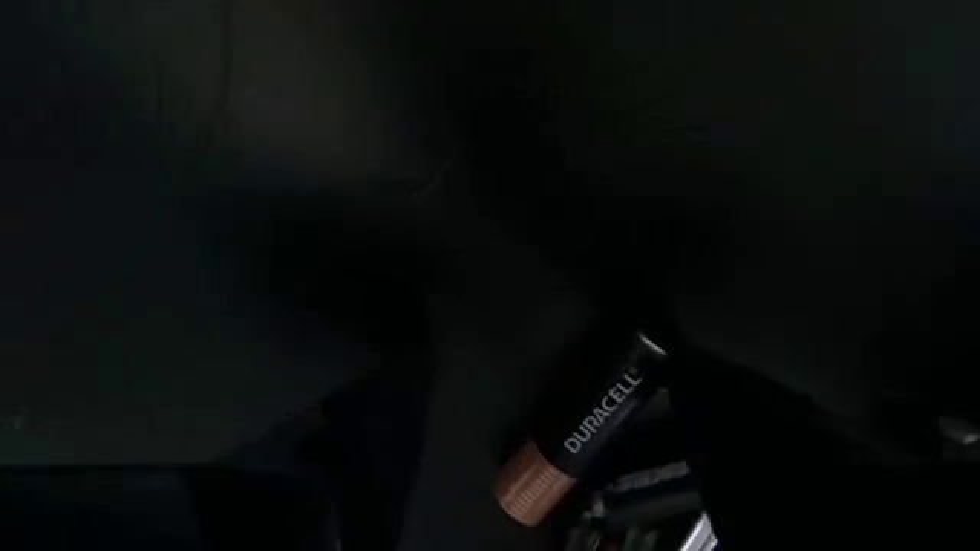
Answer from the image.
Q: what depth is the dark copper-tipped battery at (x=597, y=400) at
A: about 107 mm
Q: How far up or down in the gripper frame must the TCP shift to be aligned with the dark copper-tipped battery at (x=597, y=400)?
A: down: 7 mm
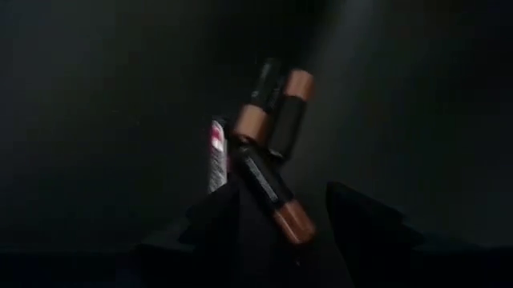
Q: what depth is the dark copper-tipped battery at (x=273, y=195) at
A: about 120 mm
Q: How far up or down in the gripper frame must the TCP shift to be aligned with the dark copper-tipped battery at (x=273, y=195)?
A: down: 7 mm
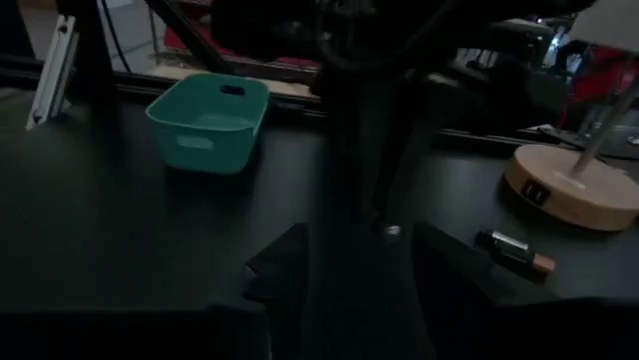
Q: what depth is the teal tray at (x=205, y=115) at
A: about 431 mm
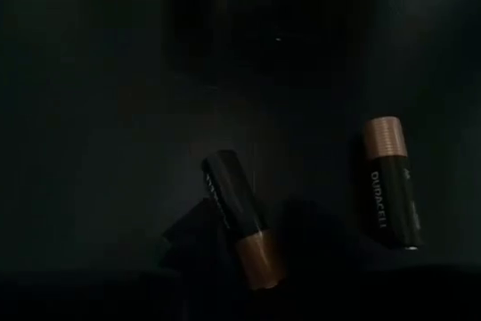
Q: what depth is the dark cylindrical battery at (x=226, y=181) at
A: about 98 mm
